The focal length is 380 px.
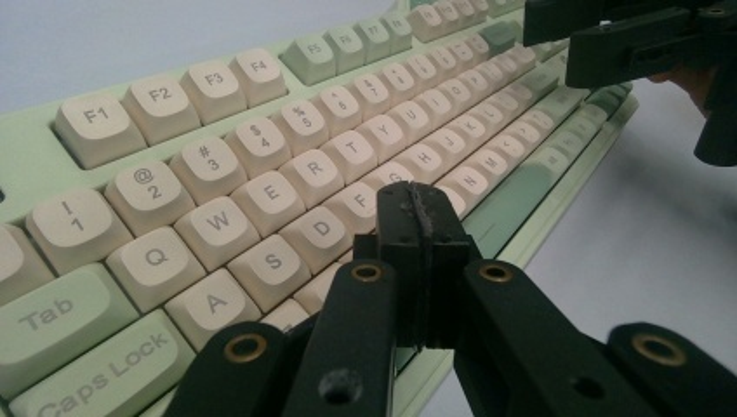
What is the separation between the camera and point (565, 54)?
0.878ft

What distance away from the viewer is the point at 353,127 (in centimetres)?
15.2

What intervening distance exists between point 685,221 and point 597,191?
6.8 centimetres

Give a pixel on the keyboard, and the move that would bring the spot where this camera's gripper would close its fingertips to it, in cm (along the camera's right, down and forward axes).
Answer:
(261, 164), offset (-4.5, -1.7, 1.3)

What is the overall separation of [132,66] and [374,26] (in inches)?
4.49

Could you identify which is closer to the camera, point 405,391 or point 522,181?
point 405,391

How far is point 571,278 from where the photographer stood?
187 mm

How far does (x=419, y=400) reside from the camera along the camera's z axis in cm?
10.3

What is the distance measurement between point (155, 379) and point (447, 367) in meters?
0.07

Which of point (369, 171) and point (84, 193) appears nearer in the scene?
point (84, 193)

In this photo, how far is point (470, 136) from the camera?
17.1 cm

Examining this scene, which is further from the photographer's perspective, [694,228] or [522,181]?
[694,228]

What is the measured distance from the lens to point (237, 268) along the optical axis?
0.10 meters

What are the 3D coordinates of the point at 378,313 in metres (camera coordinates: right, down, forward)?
(0.002, 0.017, 0.062)

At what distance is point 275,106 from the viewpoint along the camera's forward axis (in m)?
0.14

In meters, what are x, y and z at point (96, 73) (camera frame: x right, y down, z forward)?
(-0.120, -0.059, 0.164)

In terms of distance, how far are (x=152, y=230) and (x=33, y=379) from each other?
0.132 ft

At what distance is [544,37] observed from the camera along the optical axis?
0.20 m
